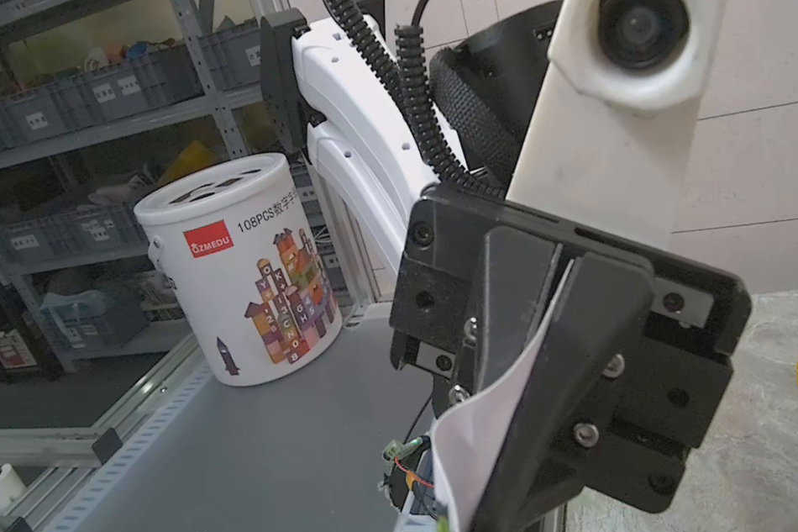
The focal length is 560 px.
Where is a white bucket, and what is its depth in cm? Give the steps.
Position in the image: (228, 229)
Edge pixels: (177, 296), (314, 247)
Size in the image = √((314 − 177)² + (296 − 247)²) = 145 px
Actual size ≈ 16.4 cm
Depth = focal length × actual size / size in the image = 560 × 16.4 / 145 = 63.3 cm
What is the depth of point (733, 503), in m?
0.40
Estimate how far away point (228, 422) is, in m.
0.65
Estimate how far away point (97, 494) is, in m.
0.60
